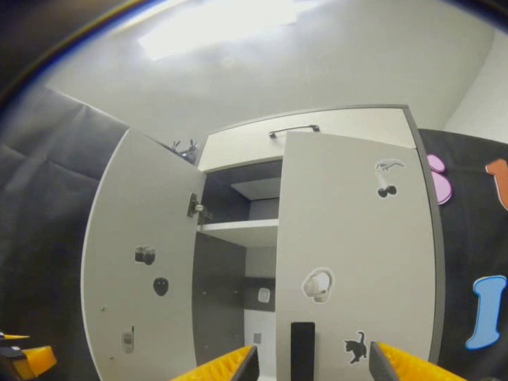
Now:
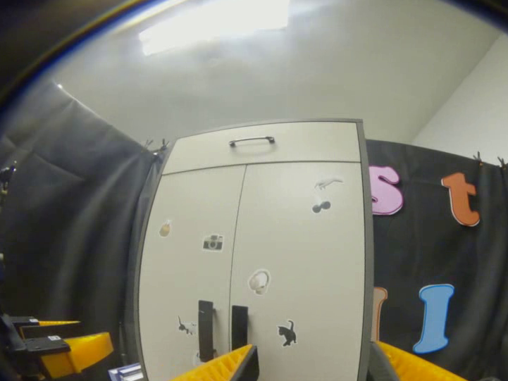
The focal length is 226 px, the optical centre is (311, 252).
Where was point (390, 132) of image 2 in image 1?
[424, 121]
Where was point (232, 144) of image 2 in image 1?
[272, 134]
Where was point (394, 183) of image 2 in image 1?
[441, 171]
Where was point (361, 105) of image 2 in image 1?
[387, 95]
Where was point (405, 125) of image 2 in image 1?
[433, 113]
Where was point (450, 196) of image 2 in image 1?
[496, 183]
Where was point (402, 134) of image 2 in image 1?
[432, 123]
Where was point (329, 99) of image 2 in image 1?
[354, 91]
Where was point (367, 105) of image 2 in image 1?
[393, 95]
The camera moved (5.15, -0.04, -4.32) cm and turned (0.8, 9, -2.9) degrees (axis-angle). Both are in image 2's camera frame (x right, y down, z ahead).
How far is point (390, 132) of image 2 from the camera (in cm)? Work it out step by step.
In image 1: (424, 121)
Lens distortion: too large to triangulate
Depth ≈ 179.3 cm
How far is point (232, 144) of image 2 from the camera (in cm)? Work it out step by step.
In image 1: (272, 134)
Lens distortion: too large to triangulate
Depth ≈ 46.9 cm
